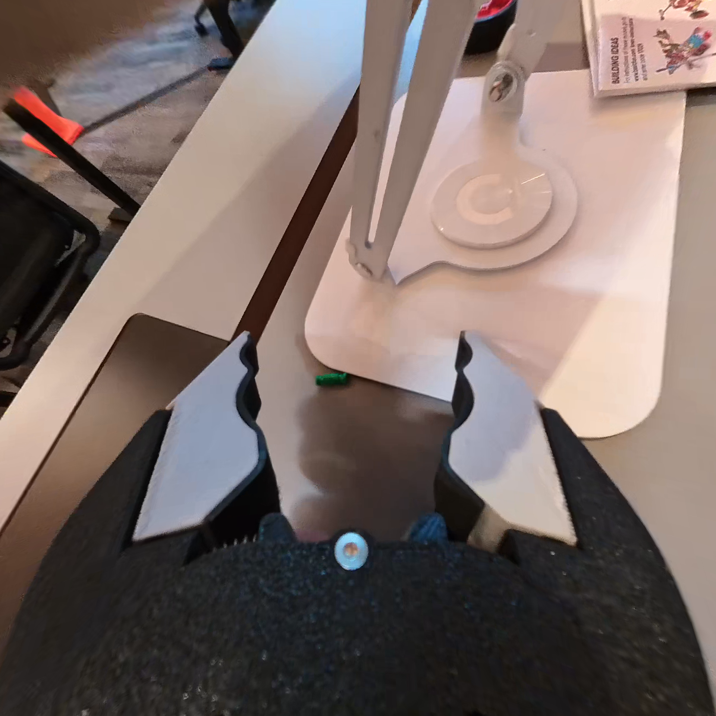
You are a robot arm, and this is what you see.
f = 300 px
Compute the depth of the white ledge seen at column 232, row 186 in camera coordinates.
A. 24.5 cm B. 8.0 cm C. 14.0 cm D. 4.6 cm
A. 24.5 cm
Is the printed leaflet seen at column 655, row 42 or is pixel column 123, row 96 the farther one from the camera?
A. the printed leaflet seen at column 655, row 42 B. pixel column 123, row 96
B. pixel column 123, row 96
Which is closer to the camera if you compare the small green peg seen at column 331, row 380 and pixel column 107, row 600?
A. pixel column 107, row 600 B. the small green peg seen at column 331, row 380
A. pixel column 107, row 600
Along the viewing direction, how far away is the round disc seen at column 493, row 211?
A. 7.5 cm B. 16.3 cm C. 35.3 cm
B. 16.3 cm
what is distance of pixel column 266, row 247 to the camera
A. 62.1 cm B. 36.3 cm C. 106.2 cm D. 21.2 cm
D. 21.2 cm
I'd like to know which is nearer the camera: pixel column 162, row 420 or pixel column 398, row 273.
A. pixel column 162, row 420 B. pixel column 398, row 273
A. pixel column 162, row 420
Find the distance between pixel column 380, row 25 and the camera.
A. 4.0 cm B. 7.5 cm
B. 7.5 cm
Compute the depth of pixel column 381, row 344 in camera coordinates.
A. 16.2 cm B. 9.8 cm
A. 16.2 cm
